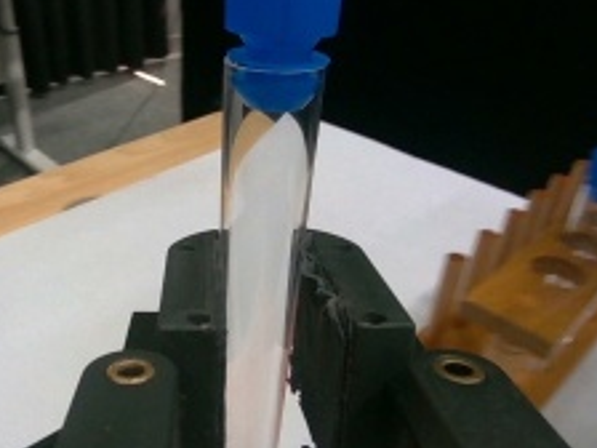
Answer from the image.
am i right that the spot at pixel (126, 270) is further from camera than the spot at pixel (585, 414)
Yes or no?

Yes

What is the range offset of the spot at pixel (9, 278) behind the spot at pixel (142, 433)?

Roughly 27.7 cm

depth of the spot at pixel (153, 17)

Roughly 249.2 cm

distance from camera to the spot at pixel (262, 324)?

Roughly 8.3 cm

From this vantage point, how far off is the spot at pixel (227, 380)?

Roughly 8.7 cm

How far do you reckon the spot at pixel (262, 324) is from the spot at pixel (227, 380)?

Roughly 1.2 cm

